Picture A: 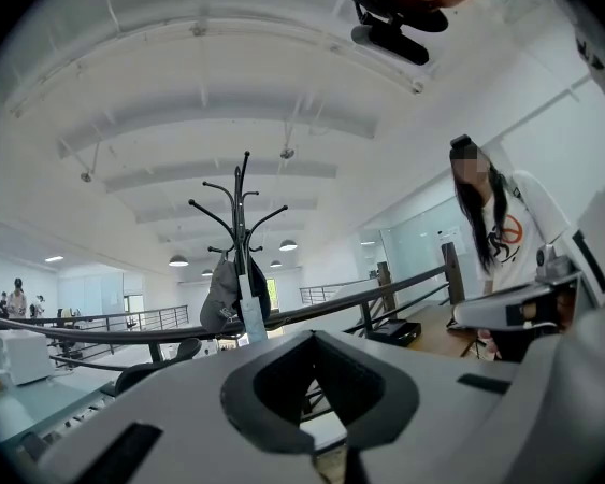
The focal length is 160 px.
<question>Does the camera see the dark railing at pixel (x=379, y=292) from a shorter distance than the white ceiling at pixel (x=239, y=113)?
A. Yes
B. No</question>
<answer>A</answer>
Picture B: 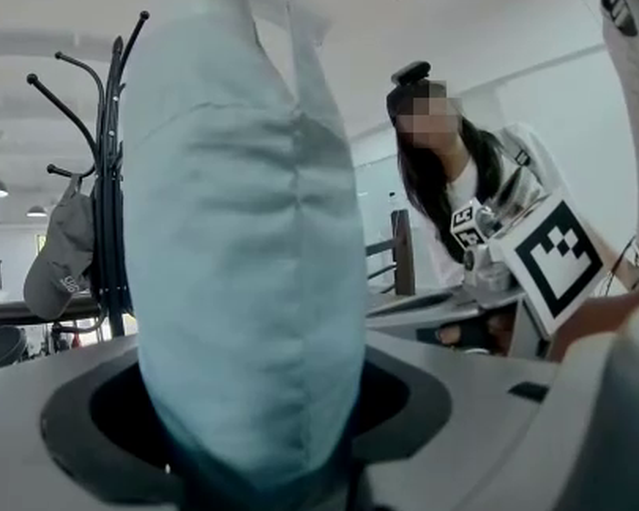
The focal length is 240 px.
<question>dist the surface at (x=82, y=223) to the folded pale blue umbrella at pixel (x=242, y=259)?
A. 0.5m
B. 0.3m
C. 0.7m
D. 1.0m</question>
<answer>A</answer>
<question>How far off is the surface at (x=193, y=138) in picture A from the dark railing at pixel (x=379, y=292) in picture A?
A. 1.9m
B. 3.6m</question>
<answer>B</answer>
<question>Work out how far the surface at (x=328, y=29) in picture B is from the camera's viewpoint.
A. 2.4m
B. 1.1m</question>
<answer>A</answer>
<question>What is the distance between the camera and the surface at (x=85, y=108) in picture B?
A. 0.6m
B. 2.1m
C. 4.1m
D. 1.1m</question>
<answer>B</answer>
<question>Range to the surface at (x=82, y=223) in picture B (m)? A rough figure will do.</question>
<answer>0.3m</answer>
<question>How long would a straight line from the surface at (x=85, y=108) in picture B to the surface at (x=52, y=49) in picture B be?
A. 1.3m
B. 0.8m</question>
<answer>A</answer>
